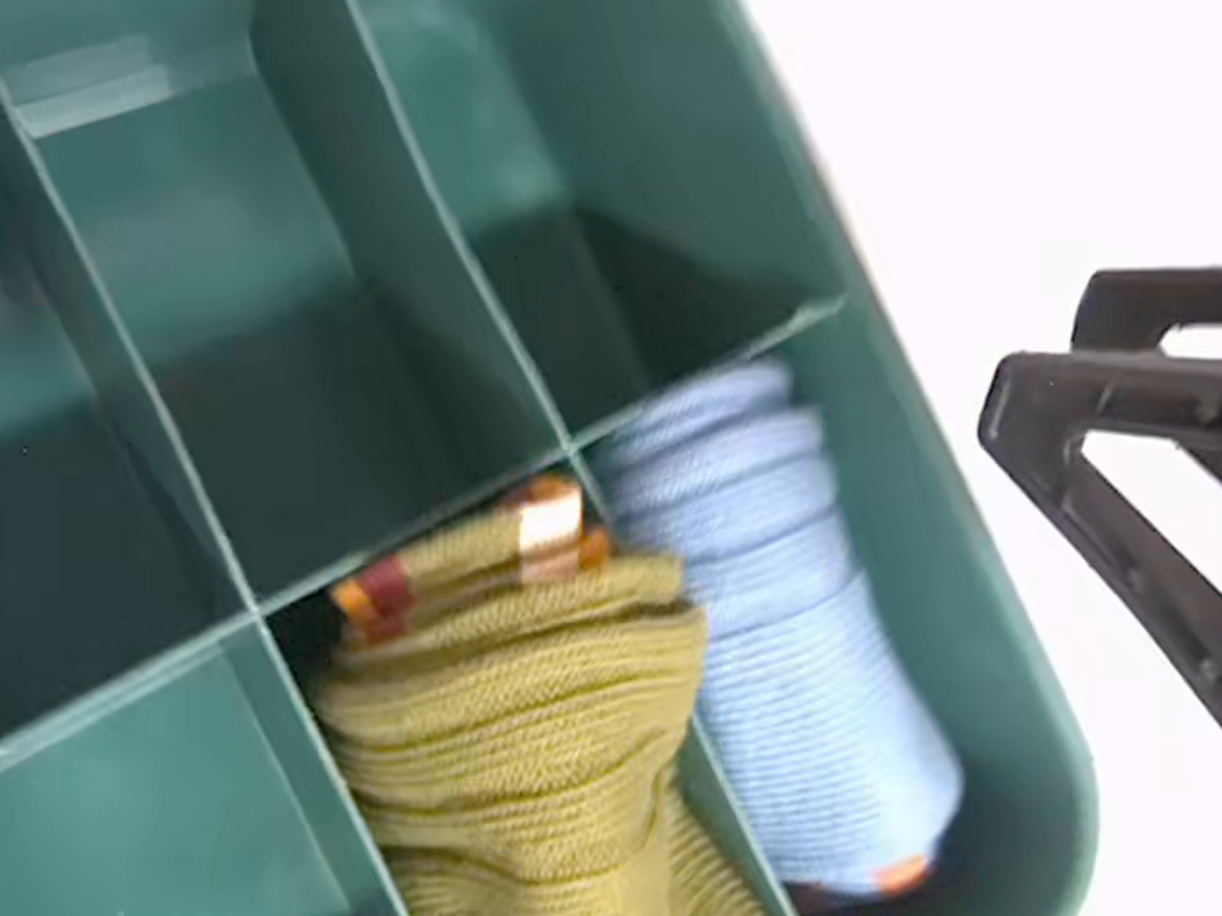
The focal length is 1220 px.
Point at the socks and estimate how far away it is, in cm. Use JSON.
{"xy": [553, 839], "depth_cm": 18.7}
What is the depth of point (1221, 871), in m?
0.353
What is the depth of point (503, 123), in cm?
29.2
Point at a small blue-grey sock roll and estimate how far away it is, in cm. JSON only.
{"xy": [778, 614], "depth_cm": 21.9}
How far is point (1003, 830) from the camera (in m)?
0.236
